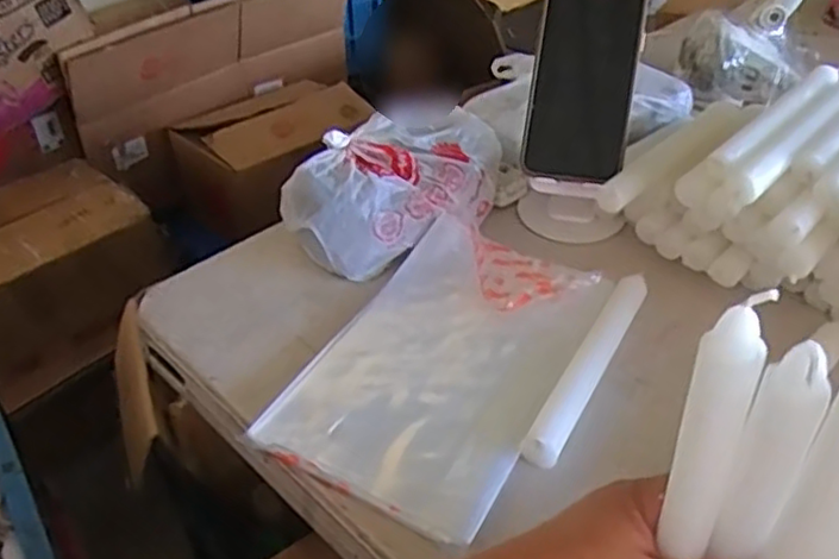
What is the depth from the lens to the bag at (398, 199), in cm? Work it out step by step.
Opposite edges: (289, 230), (490, 127)
Actual size across the line of sight ≈ 18.7 cm
Size in pixels = √((490 − 289)² + (230 − 127)²) = 226 px
Focal length ≈ 750 px
Distance from the camera = focal length × actual size ÷ size in pixels = 750 × 18.7 ÷ 226 = 62.1 cm
